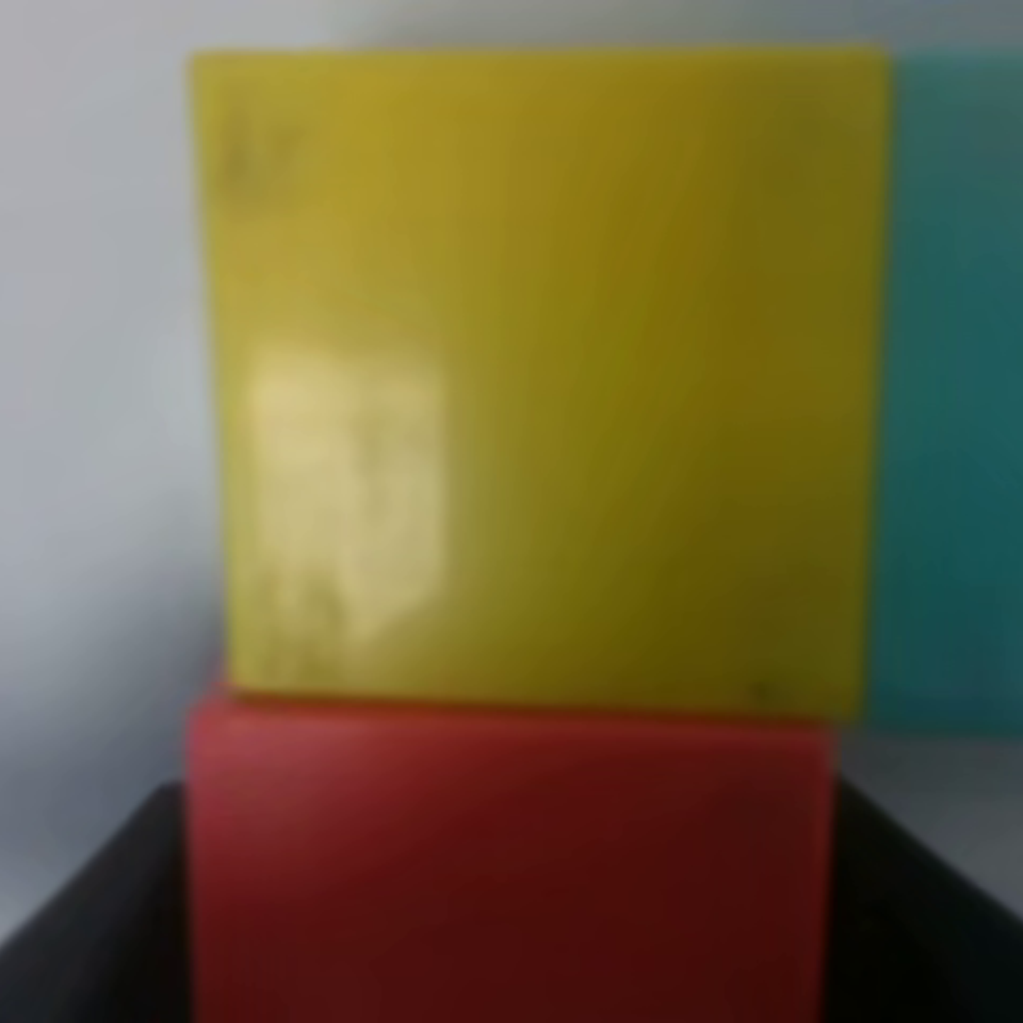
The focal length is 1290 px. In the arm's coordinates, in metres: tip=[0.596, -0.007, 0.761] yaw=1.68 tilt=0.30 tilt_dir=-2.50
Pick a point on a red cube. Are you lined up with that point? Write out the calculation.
Red cube: pixel (508, 864)
Where the gripper would land: (464, 836)
Gap right in the picture: about 0.006 m
Gap up in the picture: about 0.007 m (measured parallel to the ground, though from here the point appears below the landing spot)
Picture right, in the arm's axes = (cos(yaw), sin(yaw)) = (cos(1.68), sin(1.68)) = (-0.109, 0.994)
Picture up, in the arm's axes = (-sin(yaw), cos(yaw)) = (-0.994, -0.109)
Move = gap right * picture right + gap up * picture up = 0.006 * (-0.109, 0.994) + 0.007 * (-0.994, -0.109) = (-0.008, 0.005) m
Goal = tip + move = (0.596, -0.007) + (-0.008, 0.005) = (0.588, -0.002) m
Length of the move = sqrt((-0.008)^2 + 0.005^2) = 0.009 m
Lined up (within 0.02 m)? 0.009 < 0.02, so yes
